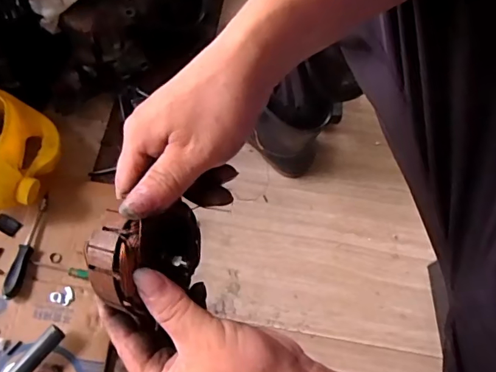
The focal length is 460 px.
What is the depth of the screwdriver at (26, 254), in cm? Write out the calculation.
Opposite edges: (44, 196), (9, 300)
True size across the view ~ 16.5 cm
Apparent size = sqrt((44 - 9)**2 + (300 - 196)**2) = 110 px
Depth = focal length * true size / apparent size = 460 * 16.5 / 110 = 69.0 cm
